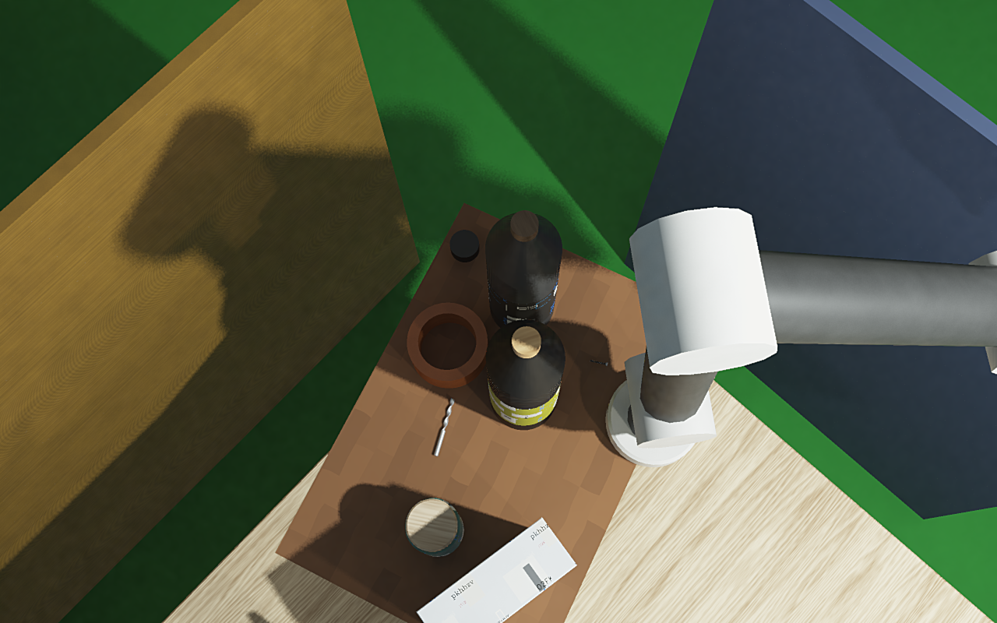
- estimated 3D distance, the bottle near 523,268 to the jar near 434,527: 0.3 meters.
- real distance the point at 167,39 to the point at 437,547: 1.8 meters.
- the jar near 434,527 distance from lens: 1.2 meters.
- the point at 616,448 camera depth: 1.3 meters.
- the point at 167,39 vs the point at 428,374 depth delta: 1.2 meters.
